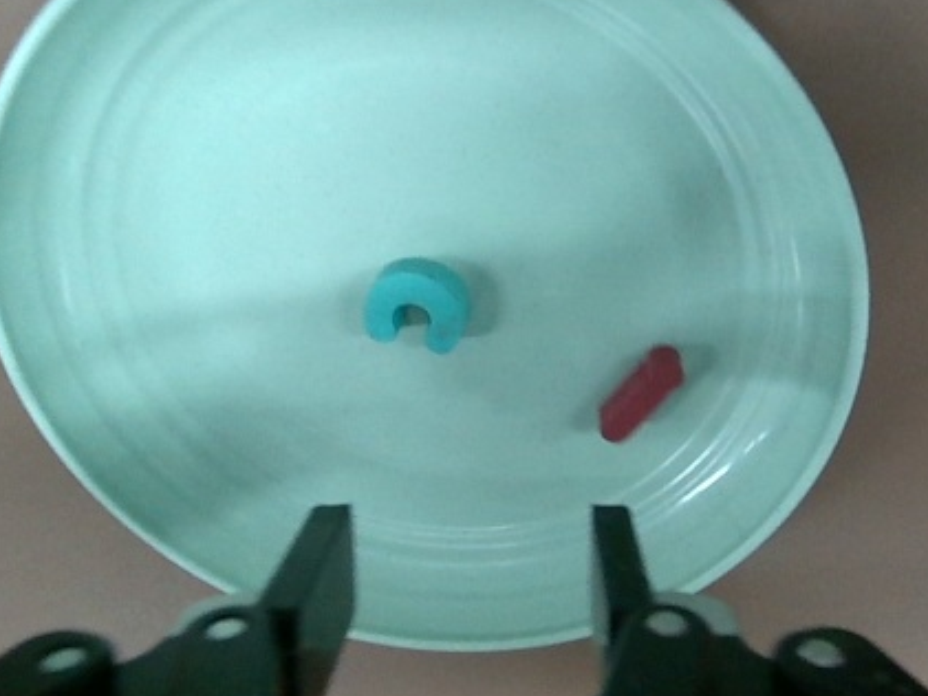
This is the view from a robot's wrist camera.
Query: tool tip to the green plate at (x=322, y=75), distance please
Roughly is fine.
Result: 0.10 m
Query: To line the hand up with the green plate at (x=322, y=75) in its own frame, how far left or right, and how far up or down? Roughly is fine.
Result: left: 0.03 m / up: 0.09 m
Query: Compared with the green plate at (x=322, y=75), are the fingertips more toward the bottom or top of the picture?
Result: bottom
